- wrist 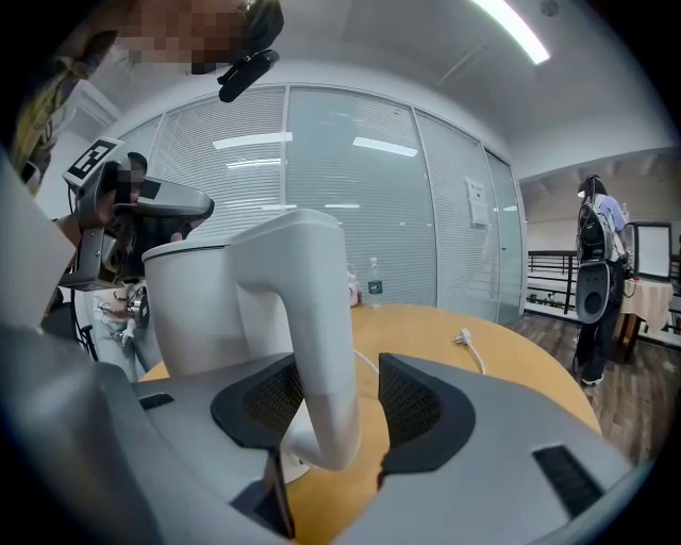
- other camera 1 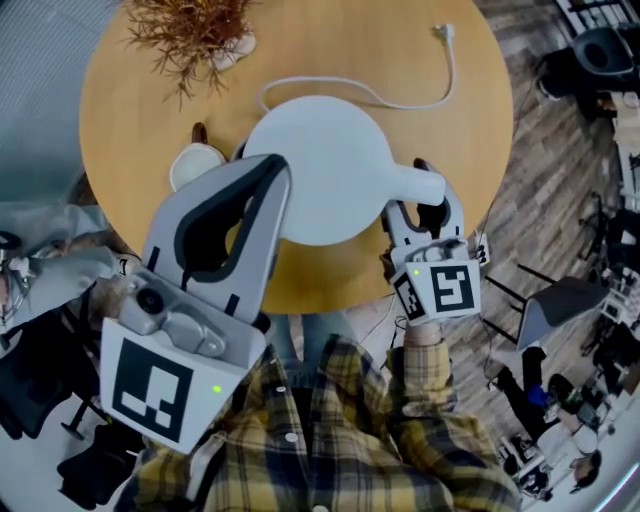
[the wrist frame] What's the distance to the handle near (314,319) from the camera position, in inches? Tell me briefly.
Roughly 2.6 inches from the viewpoint.

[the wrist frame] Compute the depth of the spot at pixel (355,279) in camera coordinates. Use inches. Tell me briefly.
30.0 inches.

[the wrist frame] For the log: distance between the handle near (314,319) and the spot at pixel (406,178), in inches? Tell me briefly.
I get 50.6 inches.

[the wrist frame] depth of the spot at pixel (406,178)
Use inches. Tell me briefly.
Around 40.3 inches.

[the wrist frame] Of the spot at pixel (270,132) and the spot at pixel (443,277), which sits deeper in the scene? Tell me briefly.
The spot at pixel (443,277) is the more distant one.

